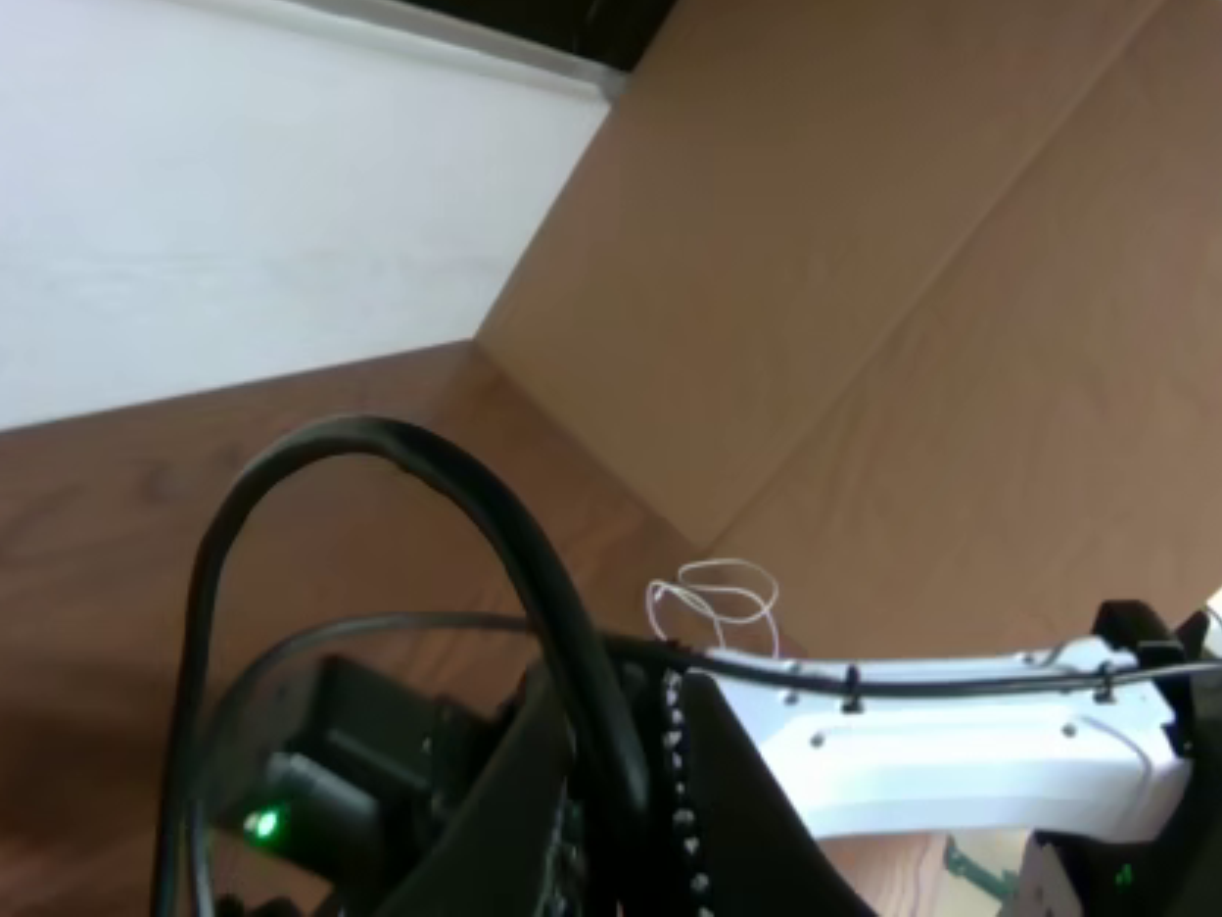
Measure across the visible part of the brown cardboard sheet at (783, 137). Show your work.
True span ≈ 39.7 cm
Endpoints: (659, 36), (939, 265)
Apparent span = √((939 - 659)² + (265 - 36)²) = 362 px
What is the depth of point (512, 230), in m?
1.14
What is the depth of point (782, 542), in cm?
111.9
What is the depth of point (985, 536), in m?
1.01
